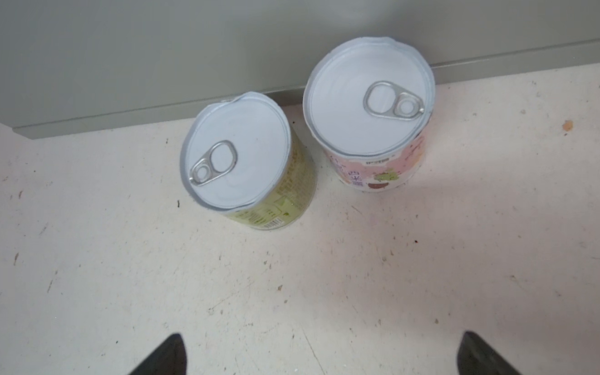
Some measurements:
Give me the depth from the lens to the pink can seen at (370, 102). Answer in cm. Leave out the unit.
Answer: 17.1
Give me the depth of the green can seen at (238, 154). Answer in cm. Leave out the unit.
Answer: 18.9
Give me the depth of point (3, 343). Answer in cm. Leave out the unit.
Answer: 28.4
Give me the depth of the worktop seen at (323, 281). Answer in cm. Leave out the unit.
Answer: 21.1
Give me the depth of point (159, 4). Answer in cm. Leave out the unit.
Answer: 17.3
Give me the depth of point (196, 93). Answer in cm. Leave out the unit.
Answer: 25.4
